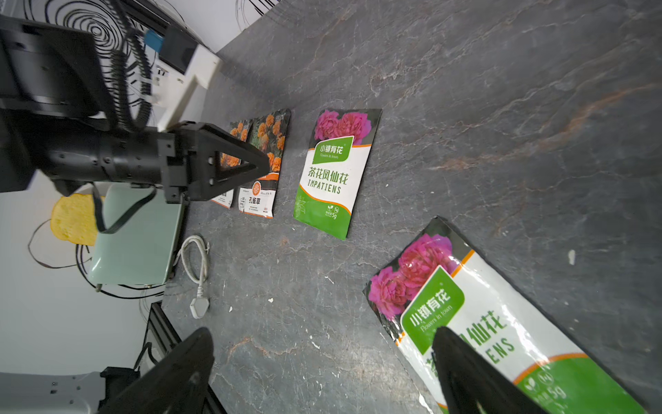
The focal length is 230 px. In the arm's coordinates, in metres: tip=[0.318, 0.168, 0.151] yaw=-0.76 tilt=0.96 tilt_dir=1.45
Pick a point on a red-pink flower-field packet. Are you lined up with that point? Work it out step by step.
Red-pink flower-field packet: pixel (438, 286)
Going straight down, the gripper lands at: (431, 304)
Error right in the picture ≈ 0.007 m
Error up in the picture ≈ 0.013 m
Picture right, in the arm's axes = (cos(yaw), sin(yaw)) = (cos(-0.76), sin(-0.76)) = (0.725, -0.689)
Picture up, in the arm's axes = (-sin(yaw), cos(yaw)) = (0.689, 0.725)
Move = error right × picture right + error up × picture up = 0.007 × (0.725, -0.689) + 0.013 × (0.689, 0.725) = (0.014, 0.005) m
Target = tip + move = (0.318, 0.168) + (0.014, 0.005) = (0.332, 0.173) m
Distance to move = √(0.014² + 0.005²) = 0.015 m
Lined up (within 0.02 m)? 0.015 < 0.02, so yes
